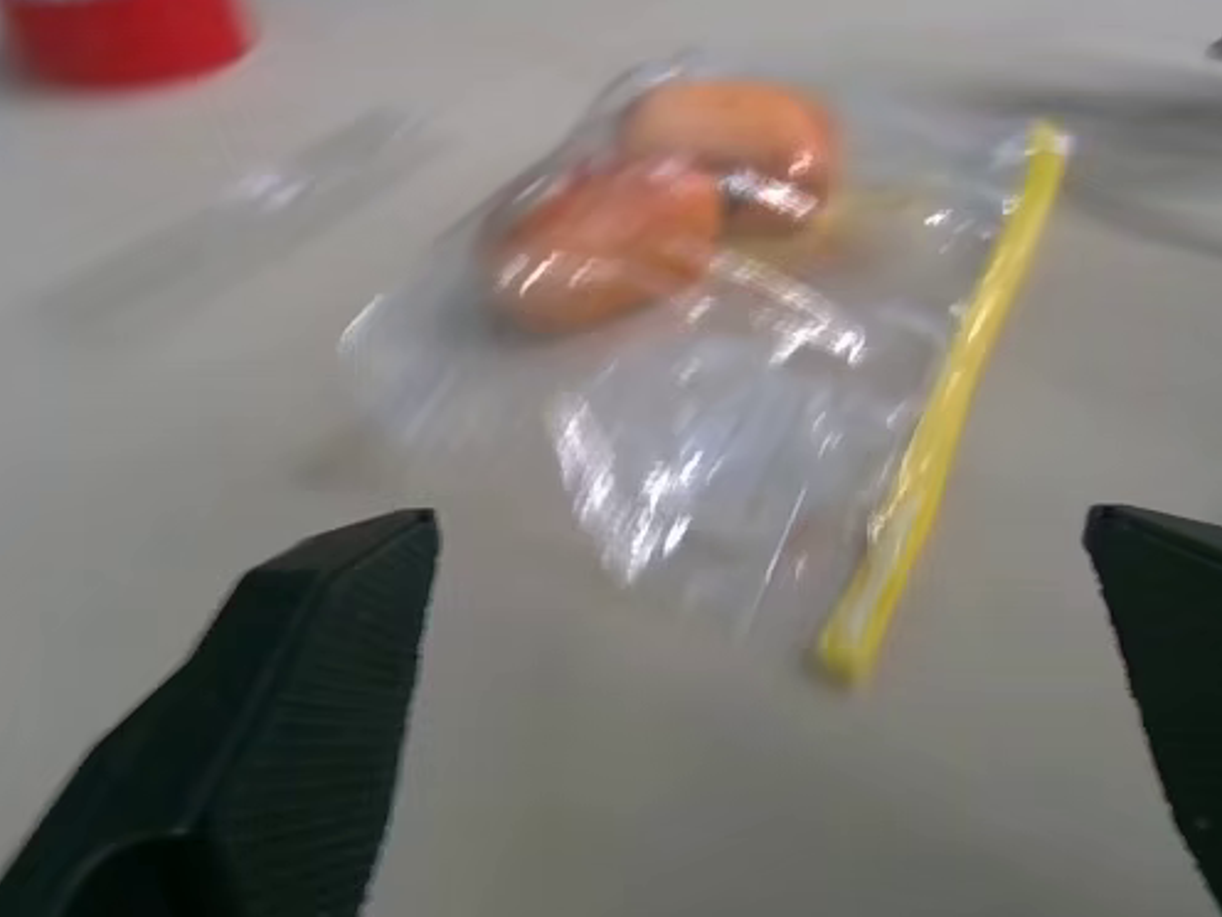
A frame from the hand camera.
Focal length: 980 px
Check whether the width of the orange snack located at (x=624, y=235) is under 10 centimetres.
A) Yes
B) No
A

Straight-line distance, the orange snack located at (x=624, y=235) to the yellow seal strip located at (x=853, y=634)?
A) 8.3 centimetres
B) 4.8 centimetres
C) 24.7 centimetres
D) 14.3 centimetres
D

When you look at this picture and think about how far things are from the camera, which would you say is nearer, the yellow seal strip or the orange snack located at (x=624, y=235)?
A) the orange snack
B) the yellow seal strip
B

